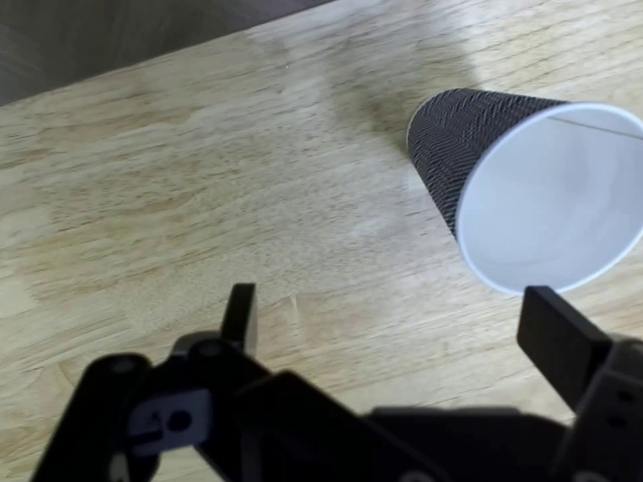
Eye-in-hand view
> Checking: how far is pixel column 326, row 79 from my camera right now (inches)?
12.2in or so.
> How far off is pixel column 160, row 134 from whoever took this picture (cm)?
31.3cm.
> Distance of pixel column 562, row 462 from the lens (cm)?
Around 7.6cm.
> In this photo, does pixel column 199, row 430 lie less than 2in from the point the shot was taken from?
nope
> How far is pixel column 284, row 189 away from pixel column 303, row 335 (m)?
It's about 0.126m.
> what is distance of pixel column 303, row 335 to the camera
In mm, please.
Roughly 397mm.
